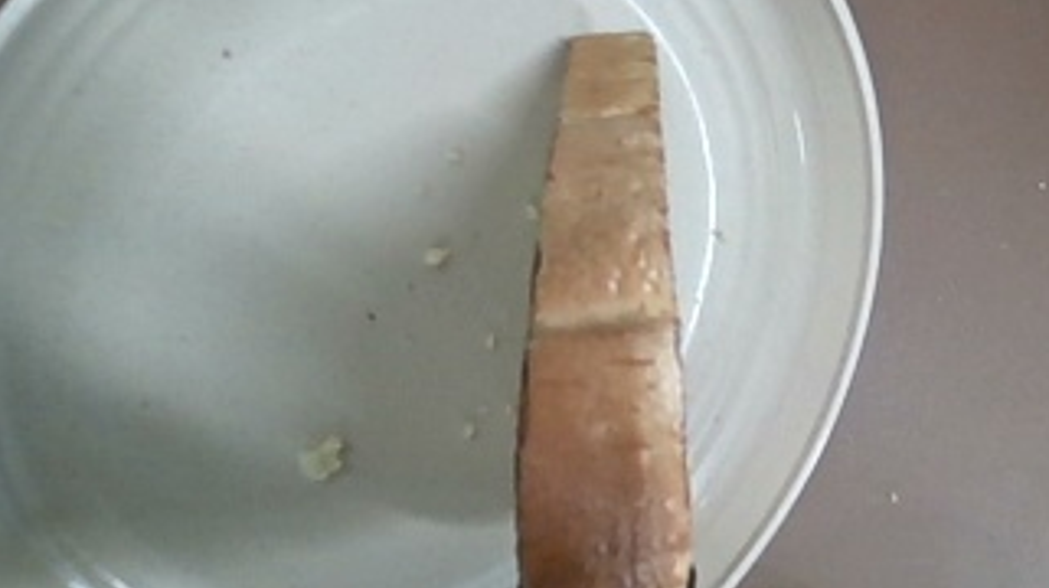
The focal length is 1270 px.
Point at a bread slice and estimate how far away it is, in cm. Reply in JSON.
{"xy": [602, 517], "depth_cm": 13.0}
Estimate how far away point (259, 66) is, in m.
0.216
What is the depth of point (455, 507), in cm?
26.2
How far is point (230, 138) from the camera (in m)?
0.216
